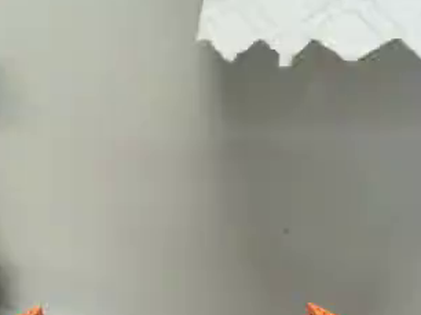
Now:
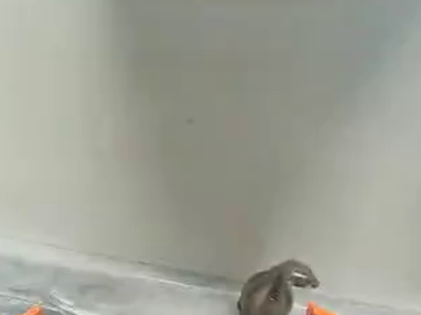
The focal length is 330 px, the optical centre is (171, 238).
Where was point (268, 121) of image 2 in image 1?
[375, 237]
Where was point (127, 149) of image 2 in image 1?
[217, 253]
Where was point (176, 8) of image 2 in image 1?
[285, 134]
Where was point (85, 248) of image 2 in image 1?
out of view
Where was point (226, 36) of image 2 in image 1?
[334, 159]
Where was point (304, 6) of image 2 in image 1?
[419, 136]
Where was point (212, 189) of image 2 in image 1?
[306, 298]
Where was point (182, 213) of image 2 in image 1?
out of view
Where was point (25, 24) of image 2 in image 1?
[135, 140]
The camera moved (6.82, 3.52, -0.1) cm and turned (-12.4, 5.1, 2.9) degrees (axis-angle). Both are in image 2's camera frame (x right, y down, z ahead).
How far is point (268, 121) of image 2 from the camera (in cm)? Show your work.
Same point in image 1: (375, 237)
Lens distortion: small
With the camera's turn undone = (375, 237) rotated by (12.4, -5.1, -2.9) degrees = (339, 157)
Parallax in x = 339 - 268 = 71 px
Pixels from centre = 339 - 171 = 168 px
Depth = (focal length · move right - pixels from centre · move ahead) / parallax = (330 · 6.82 - 168 · (-0.1)) / 71 = (2250.6 - (-16.8)) / 71 = 2267.4 / 71 = 31.9 cm
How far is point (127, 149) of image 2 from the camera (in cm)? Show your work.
Same point in image 1: (217, 253)
Lens distortion: small
With the camera's turn undone = (217, 253) rotated by (12.4, -5.1, -2.9) degrees = (187, 180)
Parallax in x = 187 - 127 = 60 px
Pixels from centre = 187 - 171 = 16 px
Depth = (focal length · move right - pixels from centre · move ahead) / parallax = (330 · 6.82 - 16 · (-0.1)) / 60 = (2250.6 - (-1.6)) / 60 = 2252.2 / 60 = 37.5 cm
